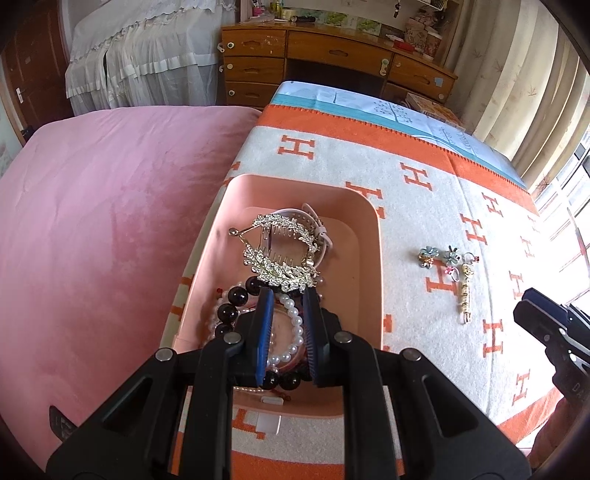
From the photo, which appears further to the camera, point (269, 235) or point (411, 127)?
point (411, 127)

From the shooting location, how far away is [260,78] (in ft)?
3.234

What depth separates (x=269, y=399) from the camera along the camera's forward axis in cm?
11.8

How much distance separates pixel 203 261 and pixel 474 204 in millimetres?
373

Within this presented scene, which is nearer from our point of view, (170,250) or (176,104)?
(170,250)

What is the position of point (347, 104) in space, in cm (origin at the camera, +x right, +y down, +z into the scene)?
(11.4, -24.8, 38.3)

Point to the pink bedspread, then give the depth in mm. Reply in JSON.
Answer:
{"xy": [103, 229], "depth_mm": 345}

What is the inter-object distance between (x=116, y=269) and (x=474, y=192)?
0.623 meters

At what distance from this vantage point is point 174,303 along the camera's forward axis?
17.4 centimetres

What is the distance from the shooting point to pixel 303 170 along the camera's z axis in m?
0.265

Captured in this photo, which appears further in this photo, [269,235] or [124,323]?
[124,323]

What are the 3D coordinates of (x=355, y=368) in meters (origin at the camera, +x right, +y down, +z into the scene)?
(0.021, 0.044, 0.061)

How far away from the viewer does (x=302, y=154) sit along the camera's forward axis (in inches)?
11.07

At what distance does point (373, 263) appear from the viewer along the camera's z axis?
166mm

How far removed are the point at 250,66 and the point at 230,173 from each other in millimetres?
1043

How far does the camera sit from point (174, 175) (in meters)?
0.426

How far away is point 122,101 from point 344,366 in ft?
5.720

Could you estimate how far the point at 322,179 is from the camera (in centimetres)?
25.9
